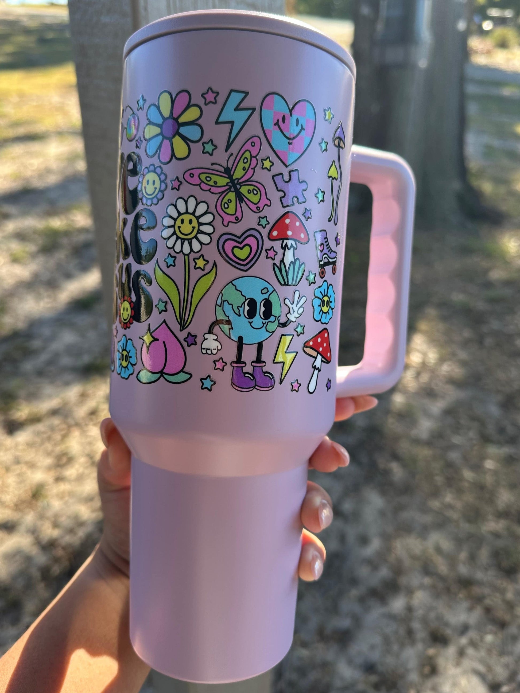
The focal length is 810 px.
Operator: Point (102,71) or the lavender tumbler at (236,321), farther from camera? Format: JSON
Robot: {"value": "point (102,71)"}
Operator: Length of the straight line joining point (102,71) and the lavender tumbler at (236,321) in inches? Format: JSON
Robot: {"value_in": 7.9}
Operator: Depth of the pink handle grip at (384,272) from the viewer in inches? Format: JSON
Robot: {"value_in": 15.8}
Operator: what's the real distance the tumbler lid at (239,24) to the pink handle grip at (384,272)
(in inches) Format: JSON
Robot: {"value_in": 5.8}
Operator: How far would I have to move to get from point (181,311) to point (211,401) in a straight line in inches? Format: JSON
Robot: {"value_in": 1.4}
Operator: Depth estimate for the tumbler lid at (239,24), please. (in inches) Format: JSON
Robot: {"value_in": 11.8}
